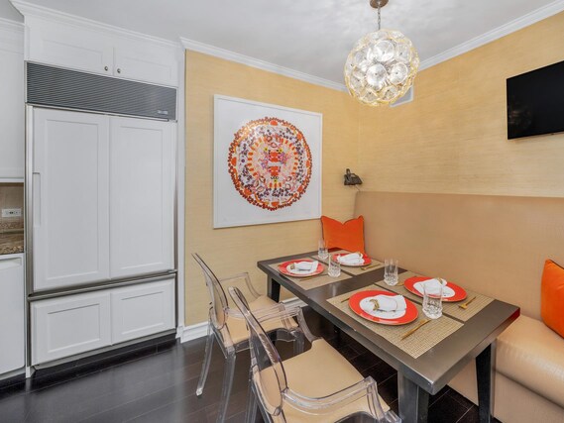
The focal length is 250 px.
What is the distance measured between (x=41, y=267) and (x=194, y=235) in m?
1.03

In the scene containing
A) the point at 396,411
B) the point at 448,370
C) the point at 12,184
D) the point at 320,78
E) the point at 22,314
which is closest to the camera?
the point at 448,370

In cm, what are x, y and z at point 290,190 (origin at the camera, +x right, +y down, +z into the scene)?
(10, -22, 267)

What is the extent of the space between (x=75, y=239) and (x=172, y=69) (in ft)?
5.15

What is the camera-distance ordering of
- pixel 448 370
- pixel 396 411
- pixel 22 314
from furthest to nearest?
pixel 22 314 > pixel 396 411 > pixel 448 370

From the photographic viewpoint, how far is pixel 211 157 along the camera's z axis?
7.49 ft

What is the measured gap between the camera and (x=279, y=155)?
8.43 ft

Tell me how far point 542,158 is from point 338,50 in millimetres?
1787

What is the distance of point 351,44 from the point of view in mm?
2125

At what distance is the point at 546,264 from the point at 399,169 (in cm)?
145

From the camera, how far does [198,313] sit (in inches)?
90.8

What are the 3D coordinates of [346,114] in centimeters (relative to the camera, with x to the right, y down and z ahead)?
(80, -119, 302)

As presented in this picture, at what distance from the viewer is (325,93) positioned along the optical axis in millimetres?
2871

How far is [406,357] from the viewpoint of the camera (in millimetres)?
889

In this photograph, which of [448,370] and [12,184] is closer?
[448,370]

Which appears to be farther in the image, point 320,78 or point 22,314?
point 320,78

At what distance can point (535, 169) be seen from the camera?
5.55 ft

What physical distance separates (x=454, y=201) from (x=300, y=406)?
191 centimetres

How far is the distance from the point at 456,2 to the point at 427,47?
54 cm

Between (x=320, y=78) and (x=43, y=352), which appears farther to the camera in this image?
(x=320, y=78)

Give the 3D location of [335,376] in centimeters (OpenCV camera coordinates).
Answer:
(25, 77, 115)

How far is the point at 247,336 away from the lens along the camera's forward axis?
61.2 inches

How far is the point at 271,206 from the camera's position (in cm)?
258
